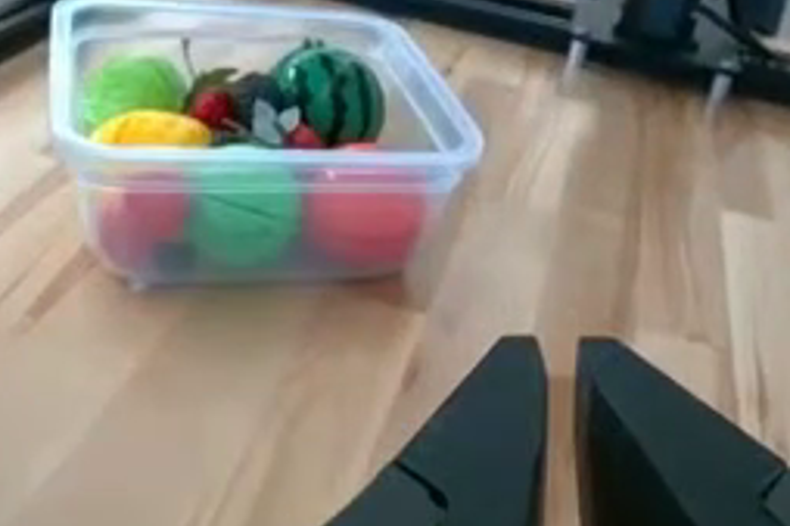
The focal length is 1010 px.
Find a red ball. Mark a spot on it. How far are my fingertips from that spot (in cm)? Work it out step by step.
Where the fingertips would meet: pixel (577, 390), depth ≈ 11.0 cm
Red ball: pixel (362, 203), depth ≈ 39.8 cm
Ahead = object depth − fingertip depth = 39.8 − 11.0 = 28.8 cm
Right of the fingertips ≈ -5.8 cm
Down from the fingertips ≈ -2.3 cm
Distance = √(ahead² + right² + down²) = √(28.8² + (-5.8)² + (-2.3)²) = 29.5 cm
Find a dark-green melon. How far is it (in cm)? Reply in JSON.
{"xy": [328, 79], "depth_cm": 47.8}
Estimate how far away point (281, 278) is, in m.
0.413
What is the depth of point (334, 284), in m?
0.422
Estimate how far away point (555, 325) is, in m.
0.429
